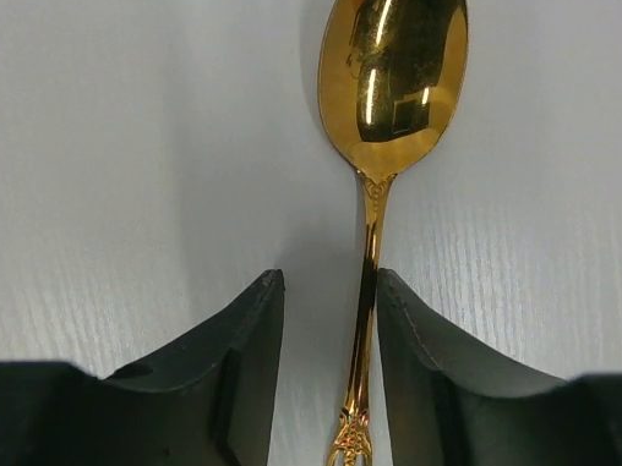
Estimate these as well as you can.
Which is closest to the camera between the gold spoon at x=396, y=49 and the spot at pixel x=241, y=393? the spot at pixel x=241, y=393
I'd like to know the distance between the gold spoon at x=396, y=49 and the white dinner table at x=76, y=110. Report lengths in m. 0.094 meters
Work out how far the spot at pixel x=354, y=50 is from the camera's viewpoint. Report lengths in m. 0.130 meters
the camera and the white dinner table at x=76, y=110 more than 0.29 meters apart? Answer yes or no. no
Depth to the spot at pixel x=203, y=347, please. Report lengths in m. 0.088 meters
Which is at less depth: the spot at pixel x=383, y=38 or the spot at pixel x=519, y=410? the spot at pixel x=519, y=410
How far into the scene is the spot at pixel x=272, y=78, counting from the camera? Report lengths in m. 0.142 meters
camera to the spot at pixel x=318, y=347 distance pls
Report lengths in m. 0.150 meters
